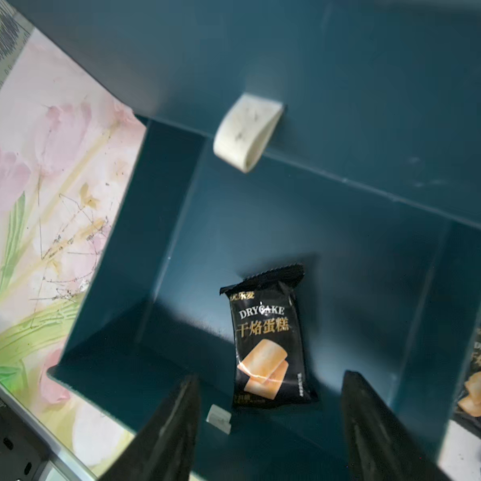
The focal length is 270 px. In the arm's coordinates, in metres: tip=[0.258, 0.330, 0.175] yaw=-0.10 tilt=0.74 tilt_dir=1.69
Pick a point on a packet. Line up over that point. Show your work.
Packet: pixel (269, 378)
Going straight down, the gripper lands at: (291, 358)
Error right in the image ≈ -0.013 m
Error up in the image ≈ -0.011 m
Image right, in the arm's axes = (cos(yaw), sin(yaw)) = (cos(-0.10), sin(-0.10)) = (0.995, -0.100)
Image up, in the arm's axes = (-sin(yaw), cos(yaw)) = (0.100, 0.995)
Move = error right × image right + error up × image up = -0.013 × (0.995, -0.100) + (-0.011) × (0.100, 0.995) = (-0.014, -0.010) m
New position = tip + move = (0.258, 0.330) + (-0.014, -0.010) = (0.244, 0.320) m
Distance to move = √((-0.014)² + (-0.010)²) = 0.017 m
Lined up before moving (within 0.02 m)? 0.017 < 0.02, so yes
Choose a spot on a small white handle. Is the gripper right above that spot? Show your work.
Small white handle: pixel (248, 124)
Going straight down, the gripper lands at: (291, 358)
Error right in the image ≈ 0.001 m
Error up in the image ≈ 0.073 m
Image right, in the arm's axes = (cos(yaw), sin(yaw)) = (cos(-0.10), sin(-0.10)) = (0.995, -0.100)
Image up, in the arm's axes = (-sin(yaw), cos(yaw)) = (0.100, 0.995)
Move = error right × image right + error up × image up = 0.001 × (0.995, -0.100) + 0.073 × (0.100, 0.995) = (0.008, 0.073) m
New position = tip + move = (0.258, 0.330) + (0.008, 0.073) = (0.266, 0.403) m
Distance to move = √(0.008² + 0.073²) = 0.073 m
Lined up (within 0.02 m)? 0.073 ≥ 0.02, so no
